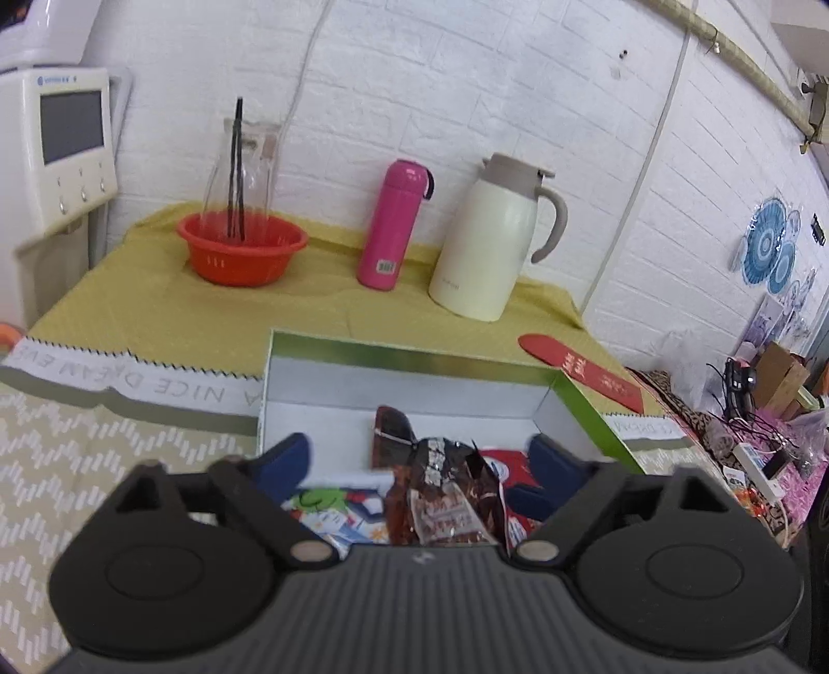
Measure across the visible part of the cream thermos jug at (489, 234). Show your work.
True size ≈ 15.2 cm
Endpoints: (454, 216), (541, 262)
Apparent size = sqrt((541 - 454)^2 + (262 - 216)^2) = 98 px
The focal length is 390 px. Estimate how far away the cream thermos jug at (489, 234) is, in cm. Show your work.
Distance from the camera = focal length * true size / apparent size = 390 * 15.2 / 98 = 60.5 cm
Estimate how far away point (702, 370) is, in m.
0.83
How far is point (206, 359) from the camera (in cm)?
31.5
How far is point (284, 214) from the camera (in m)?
0.56
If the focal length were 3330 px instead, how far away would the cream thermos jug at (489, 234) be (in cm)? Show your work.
Distance from the camera = focal length * true size / apparent size = 3330 * 15.2 / 98 = 516.5 cm
